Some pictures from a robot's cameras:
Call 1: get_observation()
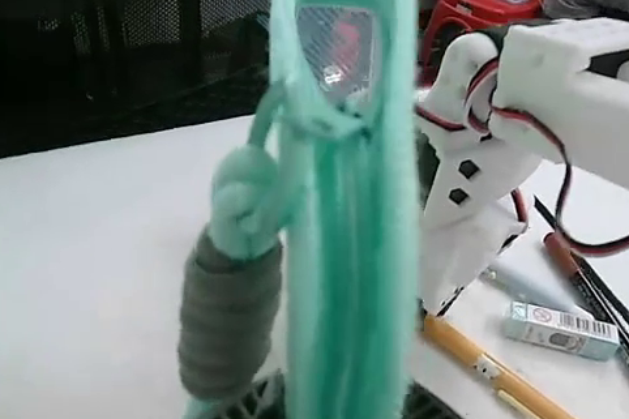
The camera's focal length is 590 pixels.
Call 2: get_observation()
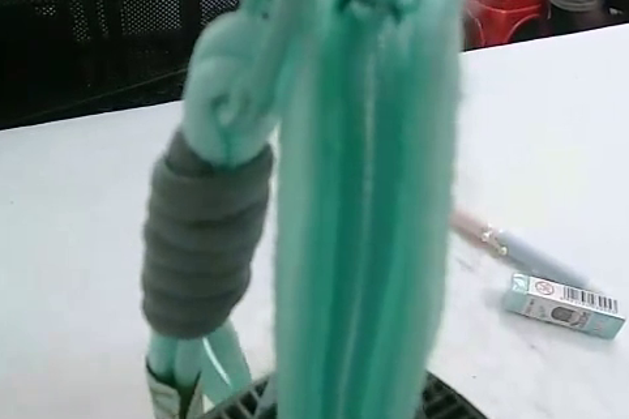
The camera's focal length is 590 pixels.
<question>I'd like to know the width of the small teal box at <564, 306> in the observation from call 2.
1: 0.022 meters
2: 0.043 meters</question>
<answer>1</answer>
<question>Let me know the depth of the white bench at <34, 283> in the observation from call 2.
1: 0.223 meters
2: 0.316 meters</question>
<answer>2</answer>
